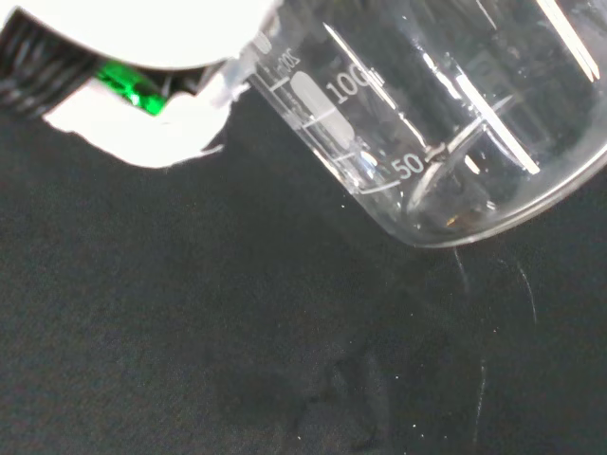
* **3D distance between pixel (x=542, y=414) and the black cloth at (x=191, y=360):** 171 mm
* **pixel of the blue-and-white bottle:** No blue-and-white bottle in view
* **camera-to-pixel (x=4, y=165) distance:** 228 mm
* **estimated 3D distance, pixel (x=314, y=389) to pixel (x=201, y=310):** 62 mm
